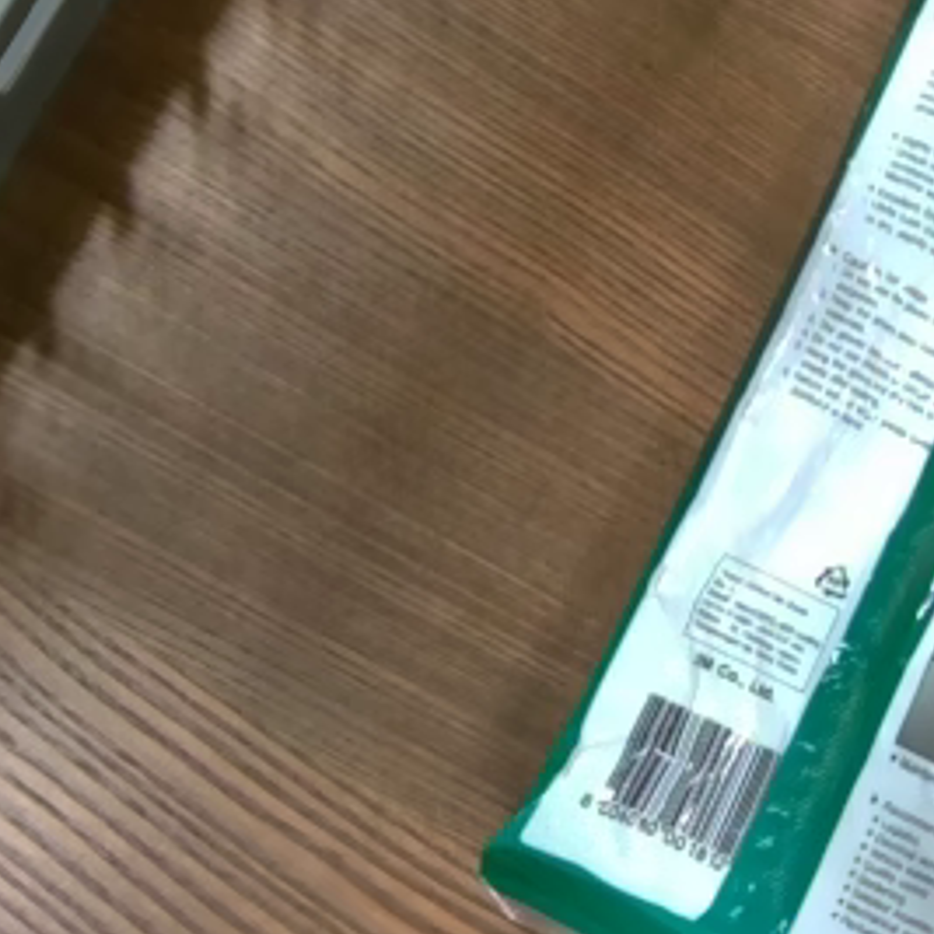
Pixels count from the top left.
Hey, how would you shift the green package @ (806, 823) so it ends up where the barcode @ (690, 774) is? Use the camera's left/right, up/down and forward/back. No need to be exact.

left: 3cm, up: 1cm, back: 0cm

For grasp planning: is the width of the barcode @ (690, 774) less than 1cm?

no

